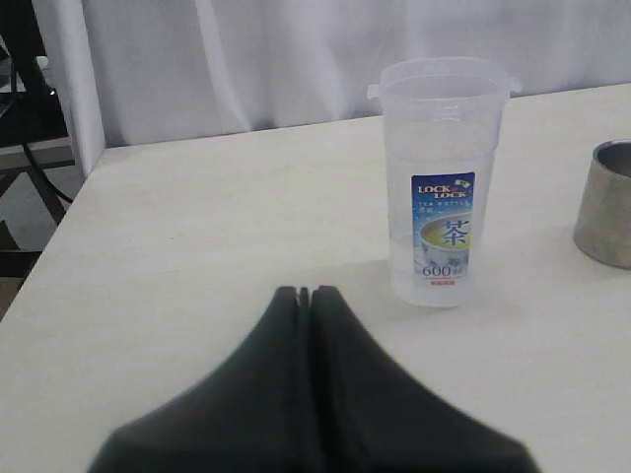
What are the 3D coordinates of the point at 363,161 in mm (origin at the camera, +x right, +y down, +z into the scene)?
(58, -63, 568)

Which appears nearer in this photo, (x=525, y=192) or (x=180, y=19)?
(x=525, y=192)

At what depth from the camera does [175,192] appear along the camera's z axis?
549 mm

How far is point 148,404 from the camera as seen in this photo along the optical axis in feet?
1.042

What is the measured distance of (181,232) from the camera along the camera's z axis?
482 mm

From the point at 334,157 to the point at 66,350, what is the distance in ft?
1.141

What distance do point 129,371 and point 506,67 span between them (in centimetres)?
59.0

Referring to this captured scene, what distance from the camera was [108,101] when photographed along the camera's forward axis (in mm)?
636

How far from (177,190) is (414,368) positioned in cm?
34.6

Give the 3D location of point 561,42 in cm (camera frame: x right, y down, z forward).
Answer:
(32.9, -22.8, 65.1)

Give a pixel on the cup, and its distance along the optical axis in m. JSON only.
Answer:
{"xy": [606, 207], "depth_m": 0.368}

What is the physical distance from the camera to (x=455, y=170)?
29.7cm

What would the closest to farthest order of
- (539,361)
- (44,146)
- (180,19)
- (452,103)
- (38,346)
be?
(452,103)
(539,361)
(38,346)
(180,19)
(44,146)

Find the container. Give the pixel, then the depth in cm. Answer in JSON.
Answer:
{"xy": [444, 177], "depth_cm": 30.0}

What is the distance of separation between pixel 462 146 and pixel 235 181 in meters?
0.324

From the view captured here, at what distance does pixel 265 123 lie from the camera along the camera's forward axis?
0.669 meters

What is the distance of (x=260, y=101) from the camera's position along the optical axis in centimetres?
65.1

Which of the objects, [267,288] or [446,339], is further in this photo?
[267,288]

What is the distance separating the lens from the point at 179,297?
402 mm
